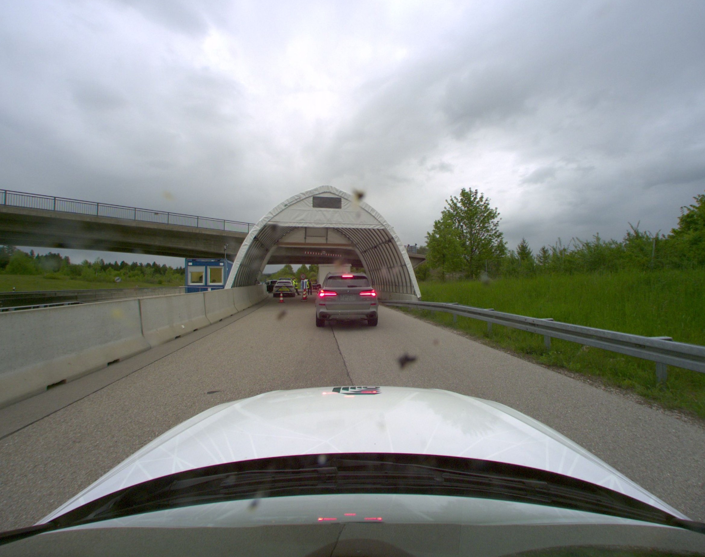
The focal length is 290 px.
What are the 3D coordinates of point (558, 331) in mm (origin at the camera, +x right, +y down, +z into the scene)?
(3747, 947, 5323)

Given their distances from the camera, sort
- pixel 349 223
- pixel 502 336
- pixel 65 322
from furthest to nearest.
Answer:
pixel 349 223 → pixel 502 336 → pixel 65 322

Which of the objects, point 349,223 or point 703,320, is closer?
point 703,320

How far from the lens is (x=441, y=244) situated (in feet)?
87.3

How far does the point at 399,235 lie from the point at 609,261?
9.97m

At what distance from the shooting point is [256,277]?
81.1 ft

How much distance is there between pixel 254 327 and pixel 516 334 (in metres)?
7.49

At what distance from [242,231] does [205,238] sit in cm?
382

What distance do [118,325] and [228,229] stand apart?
2658 cm

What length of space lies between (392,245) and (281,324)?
1063 centimetres

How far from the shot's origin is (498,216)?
102 ft

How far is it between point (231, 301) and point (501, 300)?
1125cm

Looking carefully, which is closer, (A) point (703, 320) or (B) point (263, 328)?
(A) point (703, 320)

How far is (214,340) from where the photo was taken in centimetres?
735

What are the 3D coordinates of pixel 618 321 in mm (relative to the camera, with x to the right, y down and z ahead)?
(5945, 949, 6543)

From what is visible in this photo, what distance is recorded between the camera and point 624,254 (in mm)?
12622

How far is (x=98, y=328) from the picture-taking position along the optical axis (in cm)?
539

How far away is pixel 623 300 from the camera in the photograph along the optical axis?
23.2 feet

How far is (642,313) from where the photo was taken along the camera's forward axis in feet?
20.8

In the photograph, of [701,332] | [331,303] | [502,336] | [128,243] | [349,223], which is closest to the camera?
[701,332]

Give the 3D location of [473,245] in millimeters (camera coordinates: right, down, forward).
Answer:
(12516, -3358, 30237)

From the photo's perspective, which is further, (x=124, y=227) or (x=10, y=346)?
(x=124, y=227)

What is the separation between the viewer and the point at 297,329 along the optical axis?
28.6 ft
